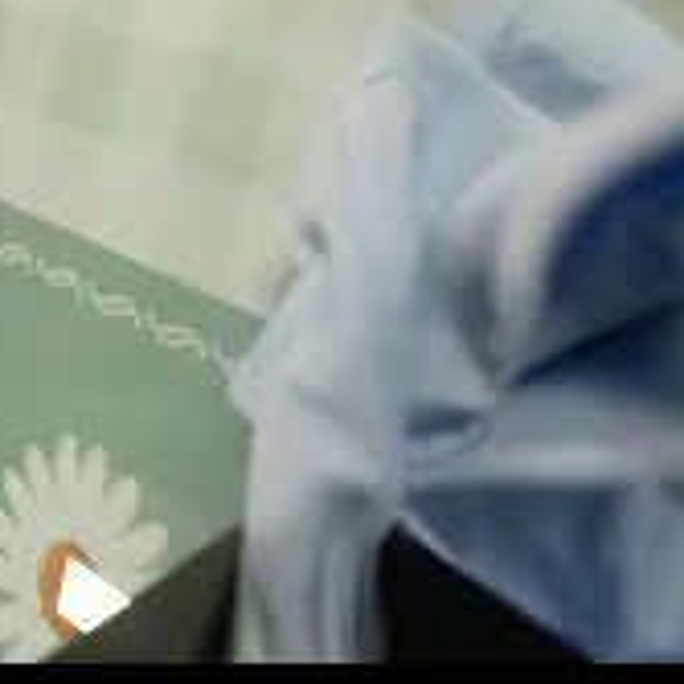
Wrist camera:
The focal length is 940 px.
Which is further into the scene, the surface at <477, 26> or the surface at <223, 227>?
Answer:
the surface at <223, 227>
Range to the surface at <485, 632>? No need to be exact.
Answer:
0.14 metres
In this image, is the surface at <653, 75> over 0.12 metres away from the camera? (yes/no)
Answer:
yes
